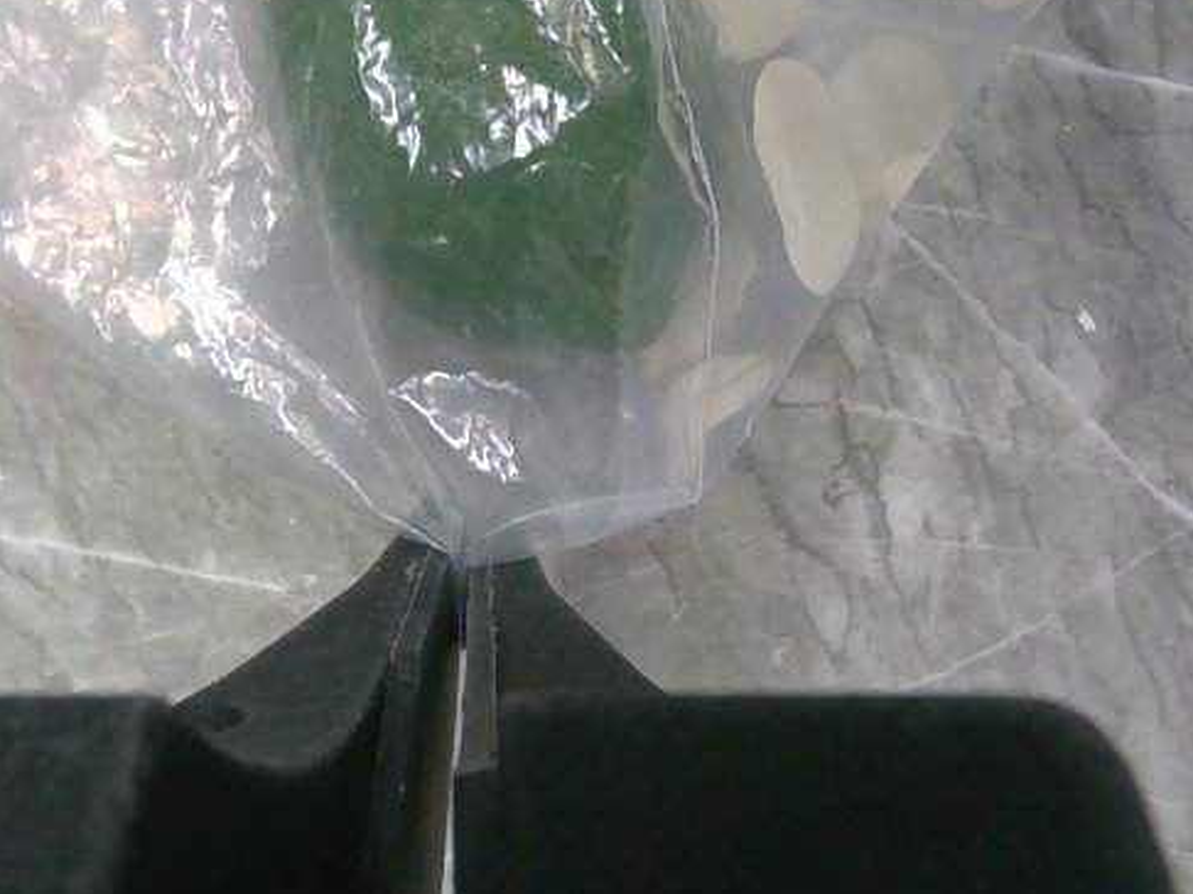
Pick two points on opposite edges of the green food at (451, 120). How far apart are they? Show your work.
Real size ≈ 5.4 cm
Edge pixels: (304, 159), (651, 69)
Size in the image = √((651 - 304)² + (159 - 69)²) = 358 px
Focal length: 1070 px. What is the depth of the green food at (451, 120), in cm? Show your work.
Distance = focal length · real size / size in the image = 1070 · 5.4 / 358 = 16.1 cm
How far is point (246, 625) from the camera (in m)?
0.21
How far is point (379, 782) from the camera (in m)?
0.06
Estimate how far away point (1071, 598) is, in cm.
21.0
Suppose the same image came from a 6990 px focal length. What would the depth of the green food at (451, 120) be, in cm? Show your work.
Distance = focal length · real size / size in the image = 6990 · 5.4 / 358 = 105.4 cm
